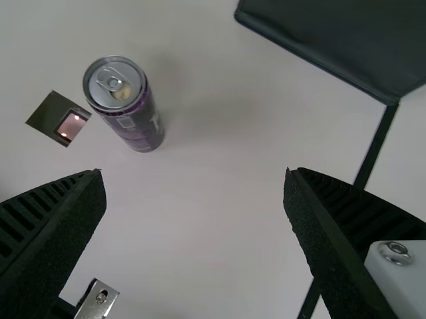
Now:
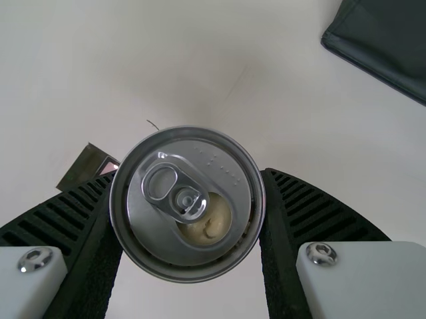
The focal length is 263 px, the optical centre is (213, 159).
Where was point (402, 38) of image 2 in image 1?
[283, 11]
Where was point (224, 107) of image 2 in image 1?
[159, 65]
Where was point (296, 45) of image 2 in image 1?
[216, 20]
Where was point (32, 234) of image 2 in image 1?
on the gripper
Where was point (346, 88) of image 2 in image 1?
[254, 51]
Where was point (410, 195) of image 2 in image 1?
[301, 129]
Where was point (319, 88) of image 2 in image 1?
[233, 52]
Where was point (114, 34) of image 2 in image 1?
[74, 11]
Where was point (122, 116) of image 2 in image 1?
[79, 71]
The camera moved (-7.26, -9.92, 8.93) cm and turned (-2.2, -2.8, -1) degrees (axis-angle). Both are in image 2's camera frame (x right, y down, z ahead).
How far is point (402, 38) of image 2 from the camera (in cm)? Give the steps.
Same point in image 1: (283, 11)
Lens distortion: small
With the camera's turn undone = (283, 11) rotated by (2.2, 2.8, 1) degrees = (302, -4)
Parallax in x = 302 - 402 = -100 px
Pixels from centre = 302 - 213 = 89 px
Depth = (focal length * move right - pixels from centre * move ahead) / parallax = (263 * (-7.26) - 89 * 8.93) / (-100) = (-1909.38 - 794.77) / (-100) = -2704.15 / (-100) = 27.0 cm
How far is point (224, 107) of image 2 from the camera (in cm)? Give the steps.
Same point in image 1: (159, 65)
Lens distortion: small
With the camera's turn undone = (159, 65) rotated by (2.2, 2.8, 1) degrees = (173, 53)
Parallax in y = 53 - 107 = -54 px
Pixels from centre = 53 - 159 = -106 px
Depth = (focal length * move down - pixels from centre * move ahead) / parallax = (263 * (-9.92) - (-106) * 8.93) / (-54) = (-2608.96 - (-946.58)) / (-54) = -1662.38 / (-54) = 30.8 cm
